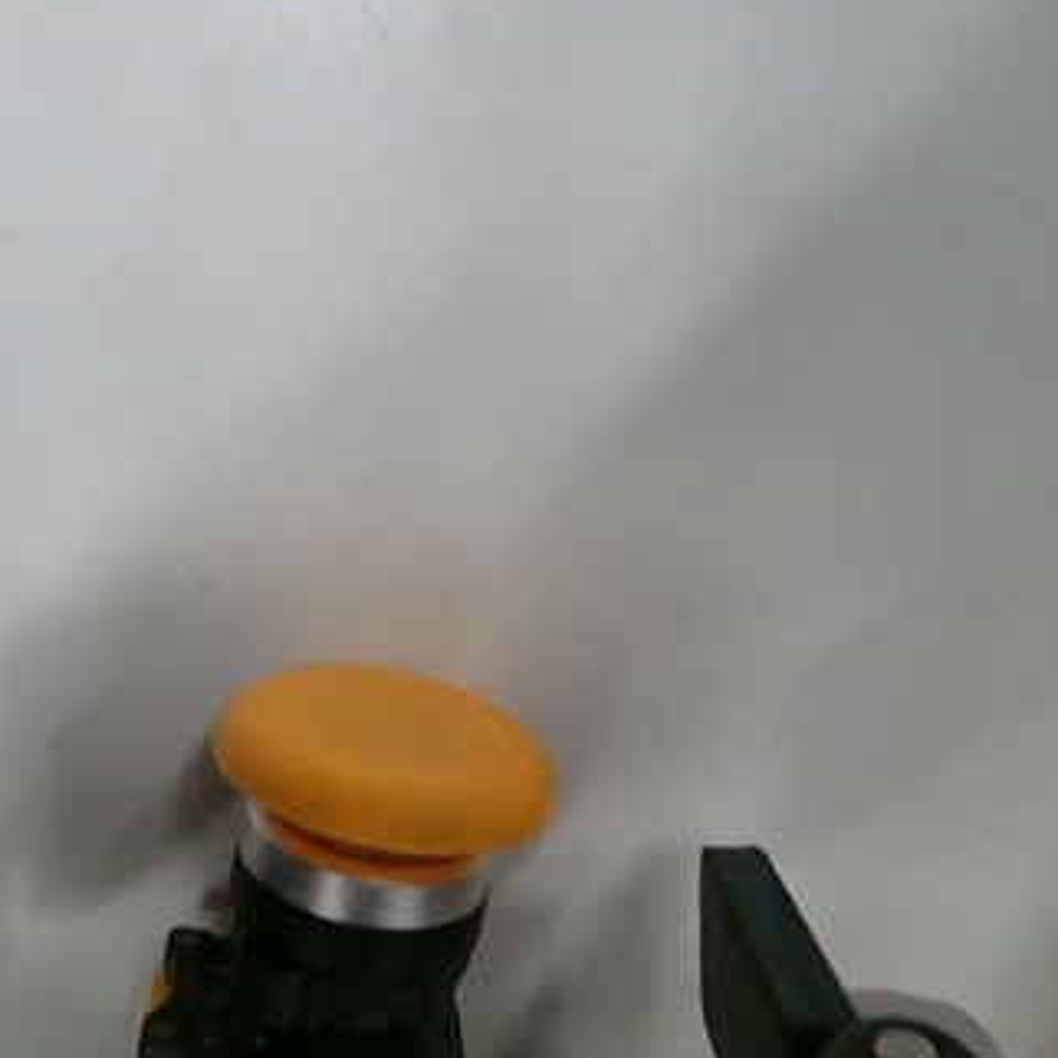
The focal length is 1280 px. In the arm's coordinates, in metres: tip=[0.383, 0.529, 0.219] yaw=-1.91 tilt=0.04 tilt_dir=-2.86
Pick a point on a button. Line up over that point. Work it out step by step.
Button: pixel (366, 852)
Where the gripper would land: (337, 875)
Offset right in the image ≈ 0.004 m
Offset up in the image ≈ 0.017 m
Image right, in the arm's axes = (cos(yaw), sin(yaw)) = (cos(-1.91), sin(-1.91)) = (-0.333, -0.943)
Image up, in the arm's axes = (-sin(yaw), cos(yaw)) = (0.943, -0.333)
Move = offset right * image right + offset up * image up = 0.004 * (-0.333, -0.943) + 0.017 * (0.943, -0.333) = (0.015, -0.009) m
Target = tip + move = (0.383, 0.529) + (0.015, -0.009) = (0.398, 0.520) m
Length of the move = sqrt(0.015^2 + (-0.009)^2) = 0.017 m
Lined up before the move (within 0.02 m)? 0.017 < 0.02, so yes
